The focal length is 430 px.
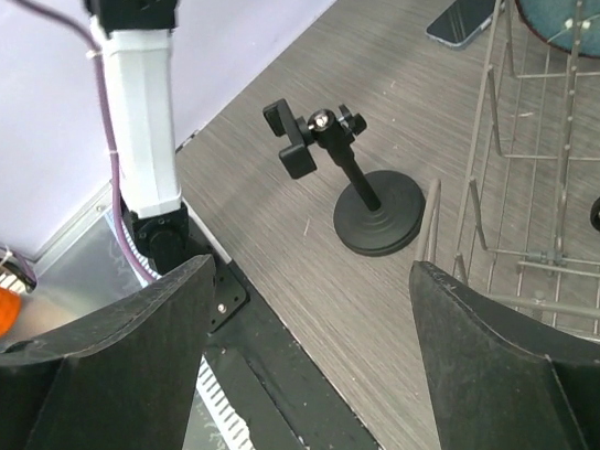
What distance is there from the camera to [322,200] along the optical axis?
0.57m

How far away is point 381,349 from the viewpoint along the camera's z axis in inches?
17.48

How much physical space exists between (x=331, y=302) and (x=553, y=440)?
17.11 inches

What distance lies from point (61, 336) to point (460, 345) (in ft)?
0.27

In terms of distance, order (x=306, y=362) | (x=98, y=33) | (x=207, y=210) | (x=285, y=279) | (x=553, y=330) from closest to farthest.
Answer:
(x=553, y=330) < (x=98, y=33) < (x=306, y=362) < (x=285, y=279) < (x=207, y=210)

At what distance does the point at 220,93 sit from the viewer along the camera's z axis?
819mm

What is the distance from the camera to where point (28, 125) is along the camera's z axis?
2.192 feet

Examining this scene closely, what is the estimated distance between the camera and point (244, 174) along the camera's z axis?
2.144ft

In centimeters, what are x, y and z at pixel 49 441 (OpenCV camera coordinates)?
(-3.6, 3.1, 6.4)

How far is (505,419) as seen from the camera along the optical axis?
7.4 cm

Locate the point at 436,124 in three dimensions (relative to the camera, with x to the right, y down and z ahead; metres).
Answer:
(0.174, -0.129, 0.541)

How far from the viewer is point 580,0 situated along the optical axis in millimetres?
387

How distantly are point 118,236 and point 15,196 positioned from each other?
0.736 ft

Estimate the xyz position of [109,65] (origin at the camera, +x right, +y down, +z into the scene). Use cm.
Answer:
(-16.3, -13.7, 37.3)

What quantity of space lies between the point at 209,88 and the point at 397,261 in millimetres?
515

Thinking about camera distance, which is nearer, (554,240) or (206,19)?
(554,240)

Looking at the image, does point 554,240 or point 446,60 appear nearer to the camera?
point 554,240

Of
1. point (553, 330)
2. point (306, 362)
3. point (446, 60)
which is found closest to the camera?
point (553, 330)

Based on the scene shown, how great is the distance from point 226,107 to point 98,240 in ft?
1.02

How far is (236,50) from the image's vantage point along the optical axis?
78.6 centimetres

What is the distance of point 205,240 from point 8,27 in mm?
390

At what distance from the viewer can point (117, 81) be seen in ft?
1.24

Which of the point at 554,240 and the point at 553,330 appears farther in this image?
the point at 554,240
